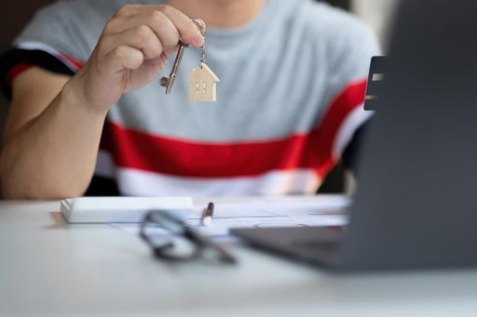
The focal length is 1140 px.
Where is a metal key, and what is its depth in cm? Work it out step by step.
Location: (178, 59)
Edge pixels: (165, 92), (201, 19)
Apparent size = sqrt((201 - 165)**2 + (92 - 19)**2) = 81 px
Real size ~ 9.6 cm
Distance = focal length * real size / apparent size = 1140 * 9.6 / 81 = 135.1 cm
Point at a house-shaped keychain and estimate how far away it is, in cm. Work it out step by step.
Location: (202, 84)
Edge pixels: (201, 62), (203, 101)
Apparent size = sqrt((203 - 201)**2 + (101 - 62)**2) = 39 px
Real size ~ 4.6 cm
Distance = focal length * real size / apparent size = 1140 * 4.6 / 39 = 134.5 cm
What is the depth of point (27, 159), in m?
1.568
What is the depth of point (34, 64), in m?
1.756
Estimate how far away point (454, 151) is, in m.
0.916
